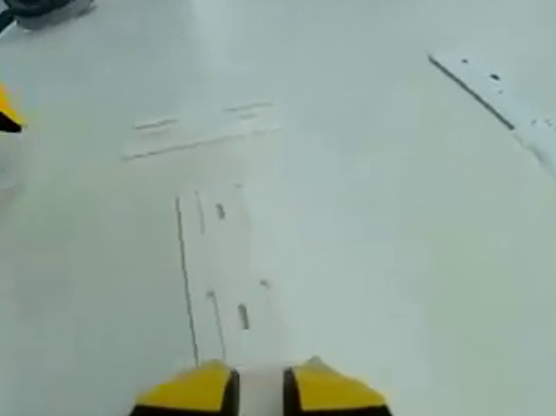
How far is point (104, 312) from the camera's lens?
0.15m

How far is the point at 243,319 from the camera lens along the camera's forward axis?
0.15 metres

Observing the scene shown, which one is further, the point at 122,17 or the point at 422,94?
the point at 122,17

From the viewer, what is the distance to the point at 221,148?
0.762 ft

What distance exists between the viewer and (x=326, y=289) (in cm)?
16.1

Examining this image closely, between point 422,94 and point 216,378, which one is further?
point 422,94

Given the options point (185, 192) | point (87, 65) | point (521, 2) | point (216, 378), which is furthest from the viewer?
point (521, 2)

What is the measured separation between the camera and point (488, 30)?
1.253 ft

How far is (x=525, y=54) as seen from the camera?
33.6 centimetres

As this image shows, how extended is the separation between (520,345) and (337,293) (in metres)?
0.08

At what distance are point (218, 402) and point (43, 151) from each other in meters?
0.23

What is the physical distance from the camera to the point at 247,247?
0.18 metres

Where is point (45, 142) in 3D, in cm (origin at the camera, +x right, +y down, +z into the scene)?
(-17.4, -4.6, 25.0)

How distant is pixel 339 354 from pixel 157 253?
95 mm

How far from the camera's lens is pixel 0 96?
18.6 centimetres

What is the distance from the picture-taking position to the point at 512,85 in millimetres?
283

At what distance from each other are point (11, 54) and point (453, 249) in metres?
0.56

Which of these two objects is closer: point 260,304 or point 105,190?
point 260,304

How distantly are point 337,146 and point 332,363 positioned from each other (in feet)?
0.43

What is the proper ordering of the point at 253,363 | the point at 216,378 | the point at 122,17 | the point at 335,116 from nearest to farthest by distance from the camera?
1. the point at 216,378
2. the point at 253,363
3. the point at 335,116
4. the point at 122,17

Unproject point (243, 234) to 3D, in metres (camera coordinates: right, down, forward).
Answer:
(-0.016, 0.013, 0.184)

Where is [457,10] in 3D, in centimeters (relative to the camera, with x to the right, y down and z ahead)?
(24.9, -26.2, 43.7)

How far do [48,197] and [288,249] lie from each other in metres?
0.15
